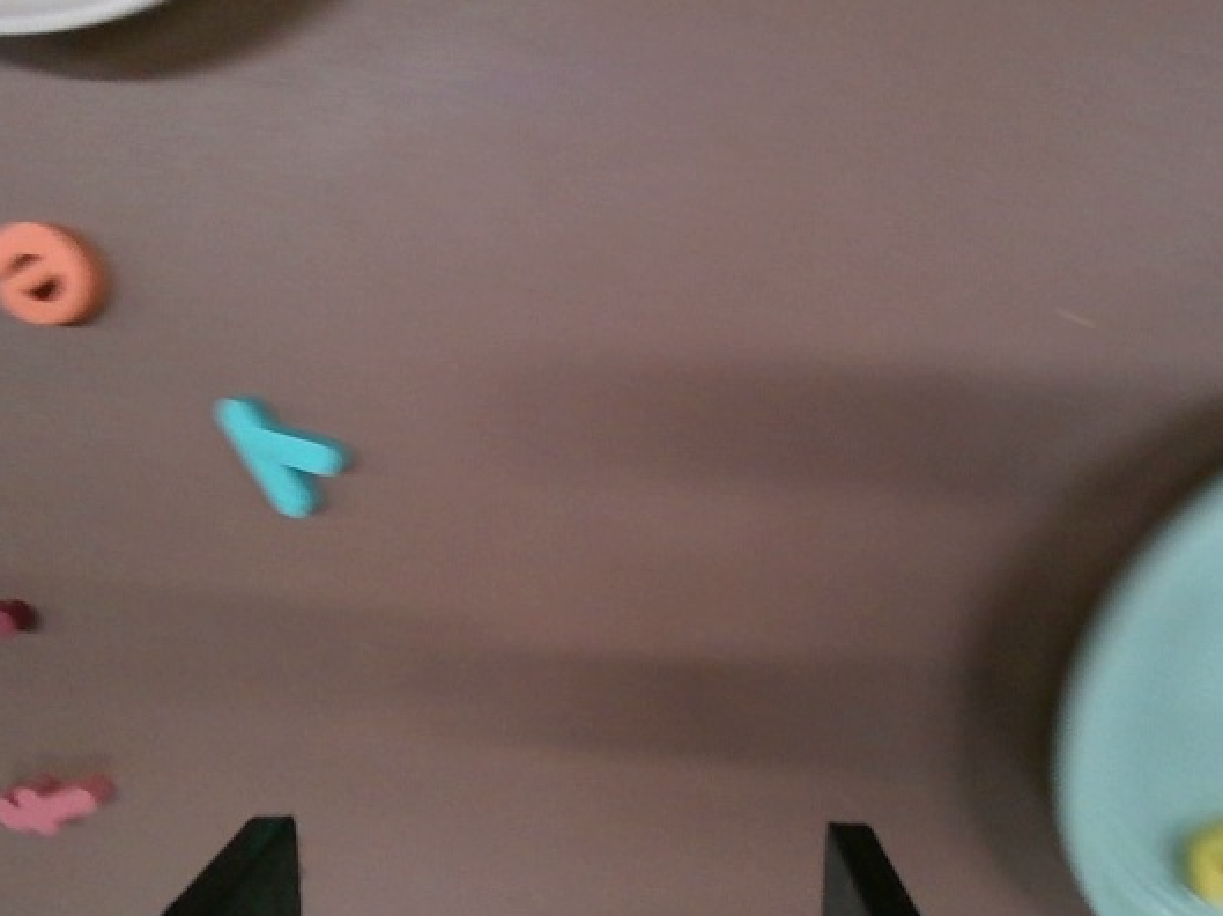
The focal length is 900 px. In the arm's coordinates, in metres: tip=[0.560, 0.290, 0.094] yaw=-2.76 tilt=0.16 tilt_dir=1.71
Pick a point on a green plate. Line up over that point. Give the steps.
Green plate: pixel (1175, 678)
Going straight down, the gripper lands at: (600, 629)
Offset right in the image ≈ 0.162 m
Offset up in the image ≈ -0.011 m
Image right, in the arm's axes = (cos(yaw), sin(yaw)) = (cos(-2.76), sin(-2.76)) = (-0.928, -0.372)
Image up, in the arm's axes = (-sin(yaw), cos(yaw)) = (0.372, -0.928)
Move = offset right * image right + offset up * image up = 0.162 * (-0.928, -0.372) + (-0.011) * (0.372, -0.928) = (-0.154, -0.050) m
Goal = tip + move = (0.560, 0.290) + (-0.154, -0.050) = (0.406, 0.240) m
Distance to move = sqrt((-0.154)^2 + (-0.050)^2) = 0.162 m
Lined up before moving (within 0.02 m)? 0.162 >= 0.02, so no
